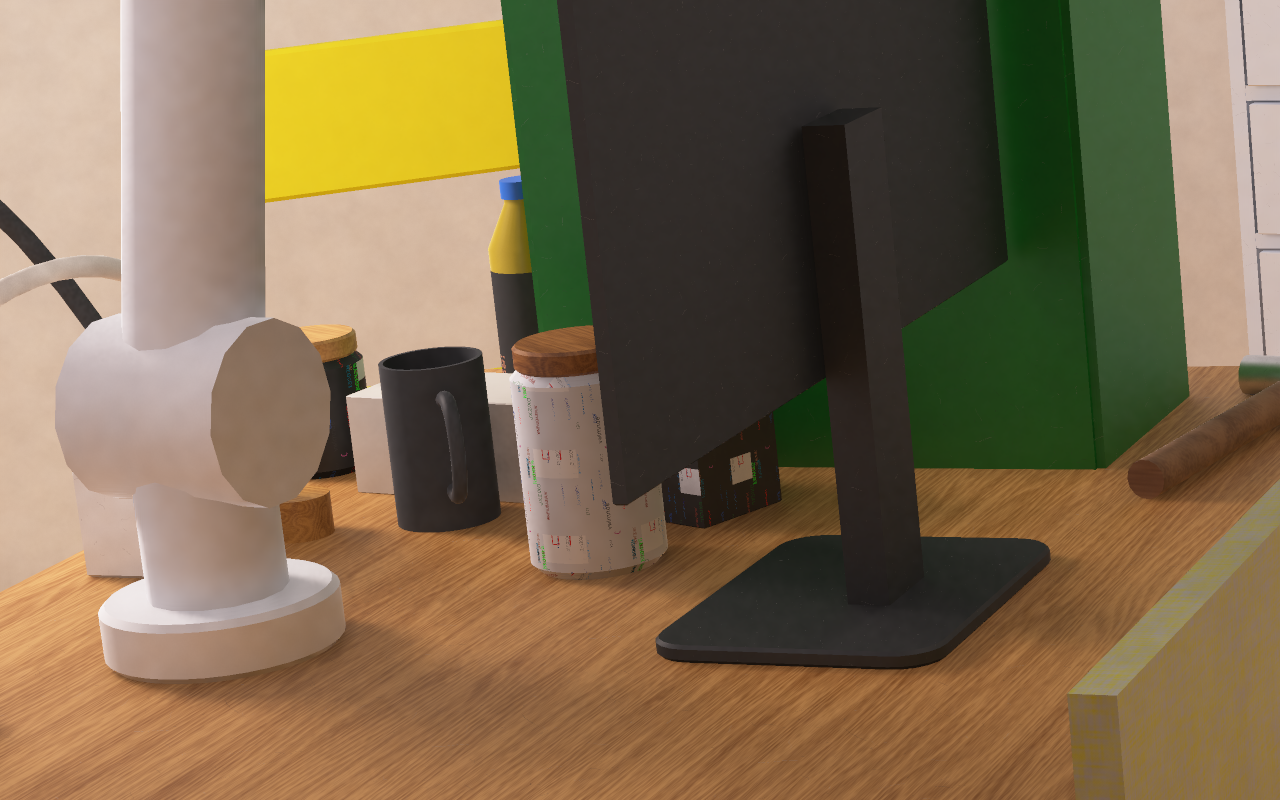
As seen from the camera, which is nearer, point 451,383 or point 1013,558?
point 1013,558

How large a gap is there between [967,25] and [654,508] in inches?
13.79

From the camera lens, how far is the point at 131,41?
1.981 m

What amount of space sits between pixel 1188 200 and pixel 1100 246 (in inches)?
118.30

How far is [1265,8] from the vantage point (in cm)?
388.4

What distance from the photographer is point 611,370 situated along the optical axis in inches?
66.96

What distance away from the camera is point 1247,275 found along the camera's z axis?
3.988 m

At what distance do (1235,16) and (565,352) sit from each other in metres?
2.010

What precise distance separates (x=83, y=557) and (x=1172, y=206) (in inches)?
29.87

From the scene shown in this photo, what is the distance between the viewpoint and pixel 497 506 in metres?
2.279

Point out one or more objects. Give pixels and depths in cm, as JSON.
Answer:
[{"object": "mug", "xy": [440, 439], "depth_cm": 224.4}, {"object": "jar", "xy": [574, 465], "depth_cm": 208.9}]

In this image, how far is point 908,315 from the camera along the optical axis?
6.741 ft

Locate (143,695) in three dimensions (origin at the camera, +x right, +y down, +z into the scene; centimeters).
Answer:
(-27.8, 16.5, 197.5)

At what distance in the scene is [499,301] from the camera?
8.519 ft

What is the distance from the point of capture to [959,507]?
7.157 feet

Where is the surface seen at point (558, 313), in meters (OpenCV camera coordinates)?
(-0.055, -0.058, 2.371)

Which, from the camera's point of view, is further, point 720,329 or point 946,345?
point 946,345

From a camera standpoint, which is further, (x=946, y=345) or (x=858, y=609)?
(x=946, y=345)
